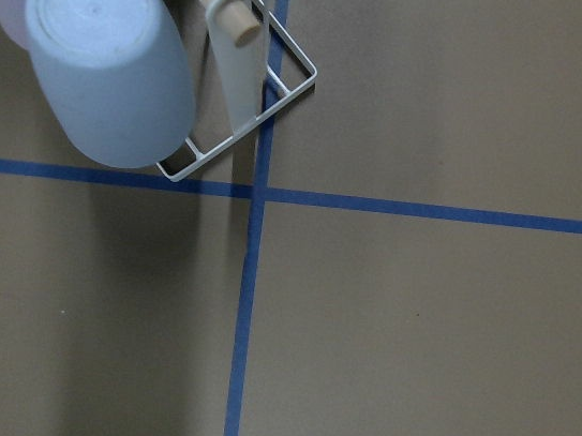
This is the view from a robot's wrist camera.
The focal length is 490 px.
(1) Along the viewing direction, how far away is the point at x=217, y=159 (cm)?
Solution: 36.1cm
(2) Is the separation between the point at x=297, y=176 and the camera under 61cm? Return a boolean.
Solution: true
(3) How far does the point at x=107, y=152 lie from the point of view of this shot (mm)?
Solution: 271mm
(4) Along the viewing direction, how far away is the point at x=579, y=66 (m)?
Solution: 0.380m
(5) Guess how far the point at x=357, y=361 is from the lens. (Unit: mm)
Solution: 352mm
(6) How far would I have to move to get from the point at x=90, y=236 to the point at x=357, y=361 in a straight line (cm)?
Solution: 20.9cm
